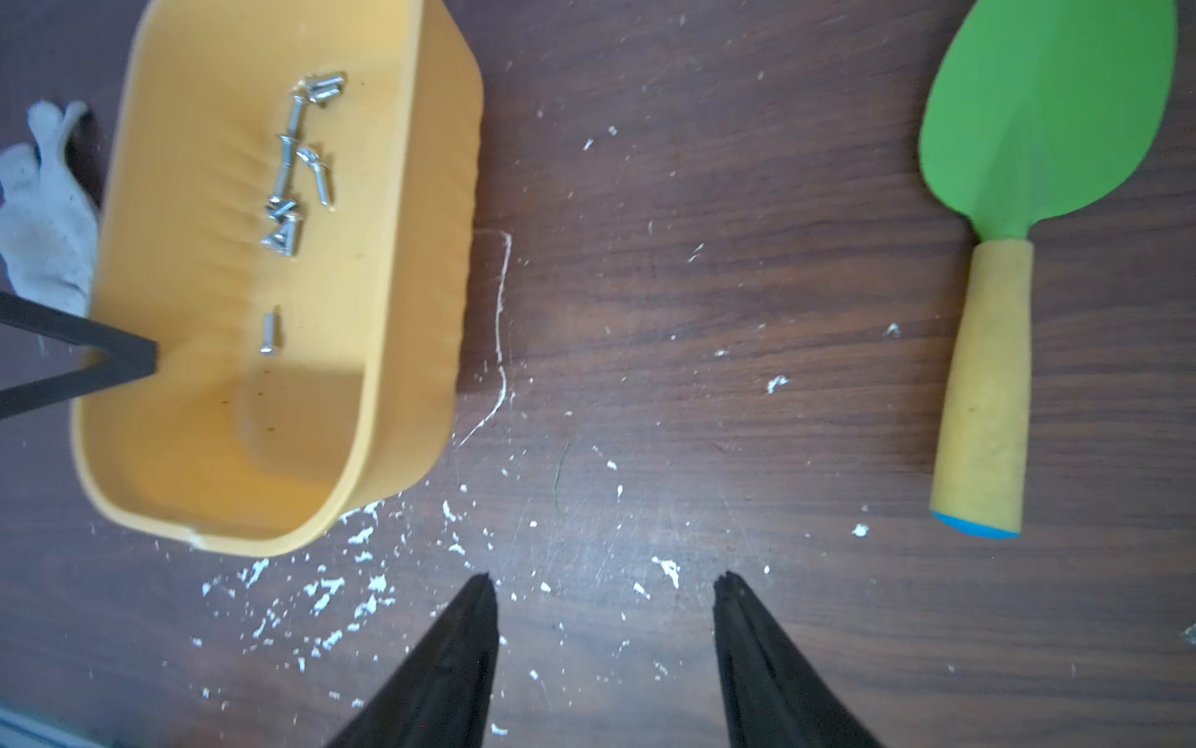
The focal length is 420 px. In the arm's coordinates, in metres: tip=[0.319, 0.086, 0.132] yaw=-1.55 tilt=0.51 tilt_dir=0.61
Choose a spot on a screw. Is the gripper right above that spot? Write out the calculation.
Screw: pixel (309, 157)
Where the gripper would land: (673, 462)
Offset right in the picture ≈ -0.214 m
Offset up in the picture ≈ 0.159 m
Picture right, in the arm's axes = (cos(yaw), sin(yaw)) = (cos(-1.55), sin(-1.55)) = (0.021, -1.000)
Picture up, in the arm's axes = (-sin(yaw), cos(yaw)) = (1.000, 0.021)
Move = offset right · picture right + offset up · picture up = -0.214 · (0.021, -1.000) + 0.159 · (1.000, 0.021) = (0.155, 0.217) m
Target = tip + move = (0.319, 0.086) + (0.155, 0.217) = (0.474, 0.303) m
Distance to move = √(0.155² + 0.217²) = 0.267 m
Lined up (within 0.02 m)? 0.267 ≥ 0.02, so no
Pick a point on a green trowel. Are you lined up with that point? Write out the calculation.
Green trowel: pixel (1053, 84)
Where the gripper would land: (673, 462)
Offset right in the picture ≈ 0.143 m
Offset up in the picture ≈ 0.150 m
Picture right, in the arm's axes = (cos(yaw), sin(yaw)) = (cos(-1.55), sin(-1.55)) = (0.021, -1.000)
Picture up, in the arm's axes = (-sin(yaw), cos(yaw)) = (1.000, 0.021)
Move = offset right · picture right + offset up · picture up = 0.143 · (0.021, -1.000) + 0.150 · (1.000, 0.021) = (0.153, -0.140) m
Target = tip + move = (0.319, 0.086) + (0.153, -0.140) = (0.472, -0.054) m
Distance to move = √(0.153² + (-0.140)²) = 0.207 m
Lined up (within 0.02 m)? 0.207 ≥ 0.02, so no
